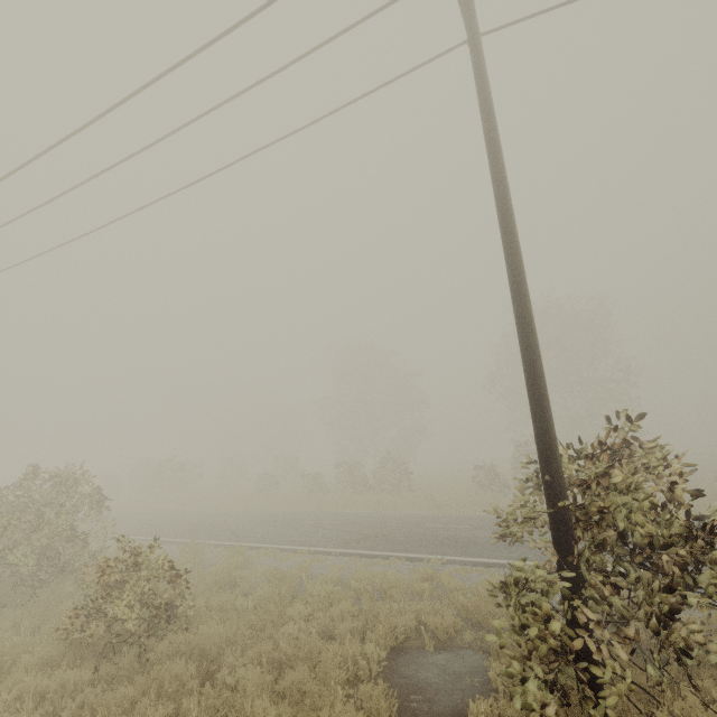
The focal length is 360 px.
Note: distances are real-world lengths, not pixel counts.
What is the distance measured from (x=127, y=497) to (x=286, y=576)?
2967 centimetres

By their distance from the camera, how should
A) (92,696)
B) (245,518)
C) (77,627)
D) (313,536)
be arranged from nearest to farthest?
(92,696)
(77,627)
(313,536)
(245,518)

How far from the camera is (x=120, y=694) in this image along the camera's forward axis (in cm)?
518

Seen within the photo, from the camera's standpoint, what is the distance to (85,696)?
533cm

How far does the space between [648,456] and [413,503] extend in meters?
18.0

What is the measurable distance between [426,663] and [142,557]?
5451 mm

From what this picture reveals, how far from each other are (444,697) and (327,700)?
1.80m

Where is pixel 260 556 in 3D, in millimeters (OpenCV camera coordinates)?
(-3375, 6808, 12344)

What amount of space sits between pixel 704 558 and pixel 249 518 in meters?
18.5

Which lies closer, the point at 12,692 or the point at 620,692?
the point at 620,692

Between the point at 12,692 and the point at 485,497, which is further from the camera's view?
the point at 485,497

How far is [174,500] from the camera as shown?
28219 millimetres

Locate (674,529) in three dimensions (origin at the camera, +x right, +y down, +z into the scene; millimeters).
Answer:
(3566, 1925, 4039)

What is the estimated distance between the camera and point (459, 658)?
6367 millimetres

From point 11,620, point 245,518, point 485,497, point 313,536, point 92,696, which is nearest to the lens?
point 92,696

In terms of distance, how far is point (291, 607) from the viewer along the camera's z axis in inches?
312

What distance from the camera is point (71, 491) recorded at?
1228 cm

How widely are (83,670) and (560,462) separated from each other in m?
7.60

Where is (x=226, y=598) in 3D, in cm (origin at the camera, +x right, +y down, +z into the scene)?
(-302, 551, 823)

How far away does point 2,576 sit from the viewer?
32.9ft

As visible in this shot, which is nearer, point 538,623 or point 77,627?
point 538,623
